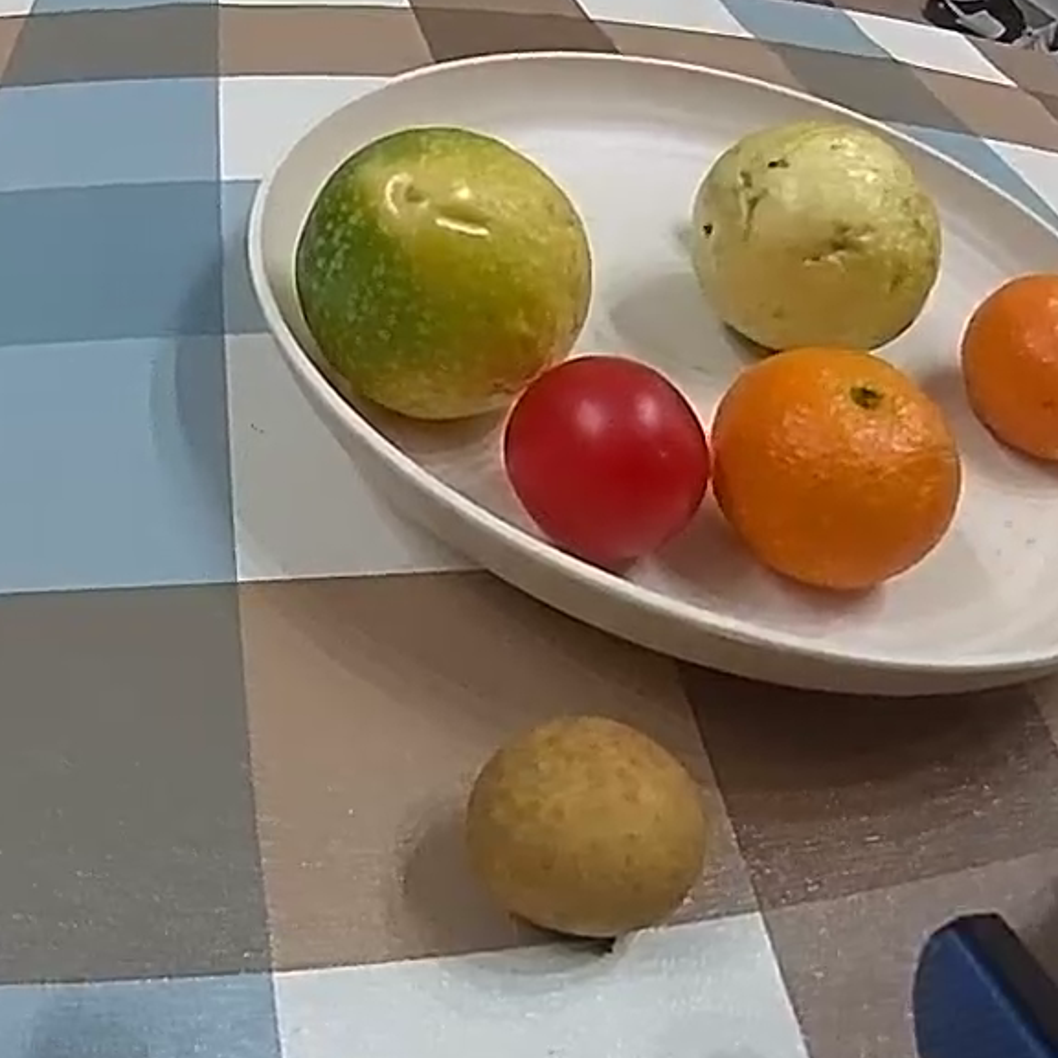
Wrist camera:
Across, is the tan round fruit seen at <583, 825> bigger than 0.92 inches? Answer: yes
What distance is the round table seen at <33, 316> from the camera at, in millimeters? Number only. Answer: 249
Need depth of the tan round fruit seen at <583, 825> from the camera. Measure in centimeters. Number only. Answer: 15
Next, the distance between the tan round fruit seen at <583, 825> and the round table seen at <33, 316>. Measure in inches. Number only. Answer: 7
